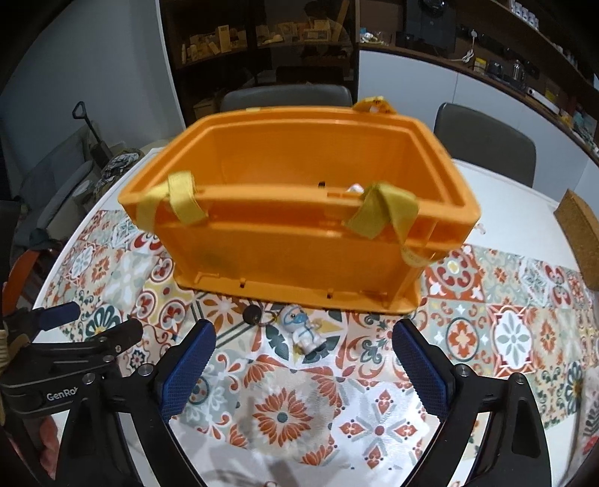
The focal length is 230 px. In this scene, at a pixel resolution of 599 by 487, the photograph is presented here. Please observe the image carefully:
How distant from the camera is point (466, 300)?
0.769 ft

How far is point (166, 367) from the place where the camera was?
70 mm

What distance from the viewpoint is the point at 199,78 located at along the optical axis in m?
0.871

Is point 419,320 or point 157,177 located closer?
point 157,177

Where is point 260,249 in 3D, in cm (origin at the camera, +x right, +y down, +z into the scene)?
(-3.5, -0.7, 19.0)

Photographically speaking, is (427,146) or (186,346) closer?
(186,346)

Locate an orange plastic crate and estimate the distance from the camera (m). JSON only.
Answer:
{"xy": [299, 239], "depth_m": 0.166}

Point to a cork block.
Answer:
[582,232]

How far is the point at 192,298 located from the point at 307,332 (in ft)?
0.490

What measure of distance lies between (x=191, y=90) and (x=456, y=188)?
130.1cm

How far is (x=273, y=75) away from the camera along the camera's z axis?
103.6 cm

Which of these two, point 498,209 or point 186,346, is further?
point 498,209

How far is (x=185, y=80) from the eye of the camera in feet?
2.603

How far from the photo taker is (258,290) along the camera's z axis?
243mm

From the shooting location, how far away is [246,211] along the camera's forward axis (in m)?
0.148

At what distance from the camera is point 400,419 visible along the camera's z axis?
0.166 metres

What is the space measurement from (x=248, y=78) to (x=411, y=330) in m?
1.798

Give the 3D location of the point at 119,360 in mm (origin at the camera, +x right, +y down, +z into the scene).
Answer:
(-233, 130, 203)

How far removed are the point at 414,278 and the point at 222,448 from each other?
0.249 m
